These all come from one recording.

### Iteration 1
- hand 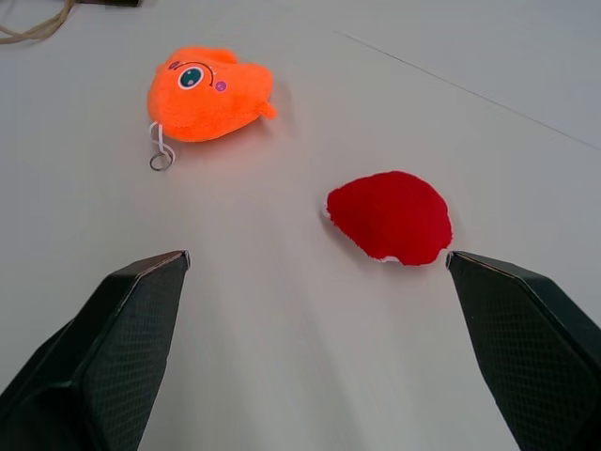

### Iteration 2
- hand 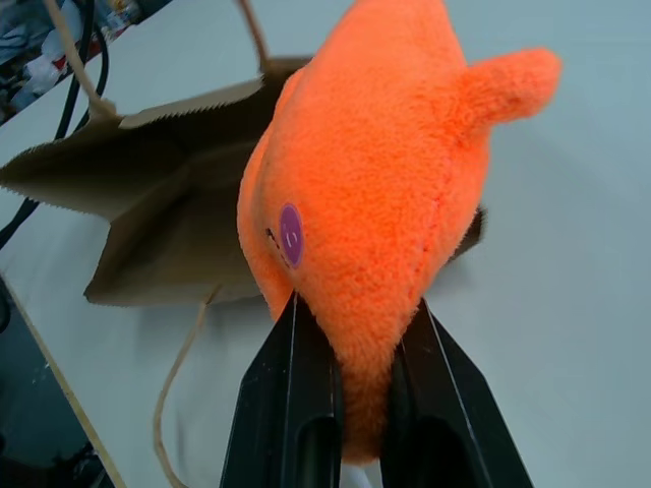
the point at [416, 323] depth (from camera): 3 inches
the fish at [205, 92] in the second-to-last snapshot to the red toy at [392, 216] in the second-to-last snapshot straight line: 6 inches
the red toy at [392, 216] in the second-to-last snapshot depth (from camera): 9 inches
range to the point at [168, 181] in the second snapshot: 11 inches
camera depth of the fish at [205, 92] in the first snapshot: 10 inches
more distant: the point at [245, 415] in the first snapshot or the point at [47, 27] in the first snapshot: The point at [47, 27] in the first snapshot
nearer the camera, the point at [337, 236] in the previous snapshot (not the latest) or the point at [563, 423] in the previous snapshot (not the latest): The point at [563, 423] in the previous snapshot (not the latest)
